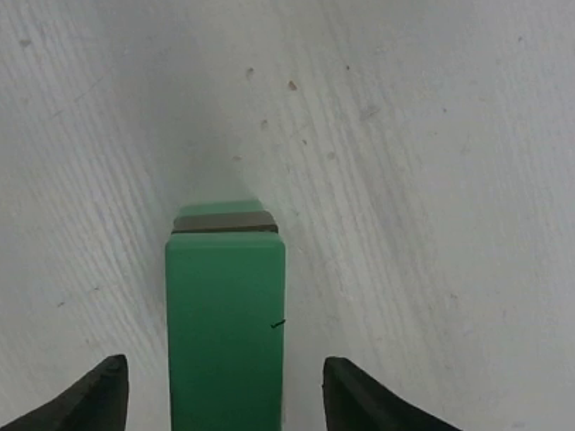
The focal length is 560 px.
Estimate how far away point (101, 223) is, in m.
0.205
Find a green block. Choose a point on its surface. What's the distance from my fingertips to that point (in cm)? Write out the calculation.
Where the fingertips would meet: pixel (230, 355), depth ≈ 14.9 cm
Green block: pixel (225, 296), depth ≈ 13.6 cm
Forward = object depth - fingertip depth = 13.6 - 14.9 = -1.3 cm
Right of the fingertips ≈ -0.1 cm
Down from the fingertips ≈ -1.6 cm
Total distance = √(forward² + right² + down²) = √((-1.3)² + (-0.1)² + (-1.6)²) = 2.1 cm
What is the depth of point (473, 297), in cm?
21.4
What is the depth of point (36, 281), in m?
0.210
